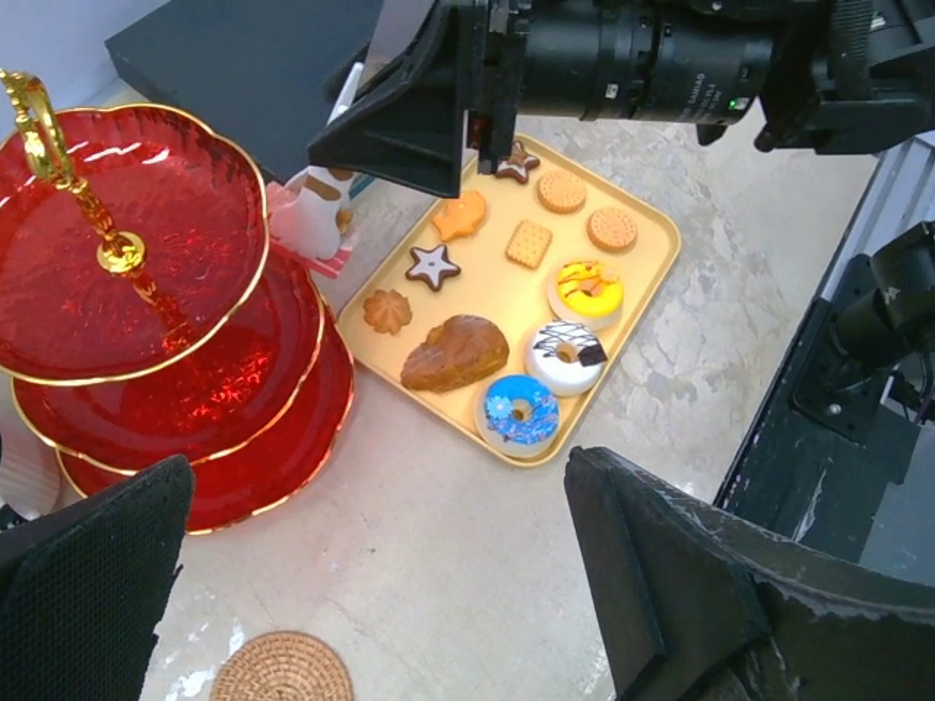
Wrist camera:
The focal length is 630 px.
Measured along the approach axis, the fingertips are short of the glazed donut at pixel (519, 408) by 23.3 centimetres.
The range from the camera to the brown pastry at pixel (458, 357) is 53.3 centimetres.
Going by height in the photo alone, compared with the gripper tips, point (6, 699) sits lower.
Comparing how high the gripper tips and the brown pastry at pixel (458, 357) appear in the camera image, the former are lower.
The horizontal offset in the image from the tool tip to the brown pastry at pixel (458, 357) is 3.8 centimetres to the right.
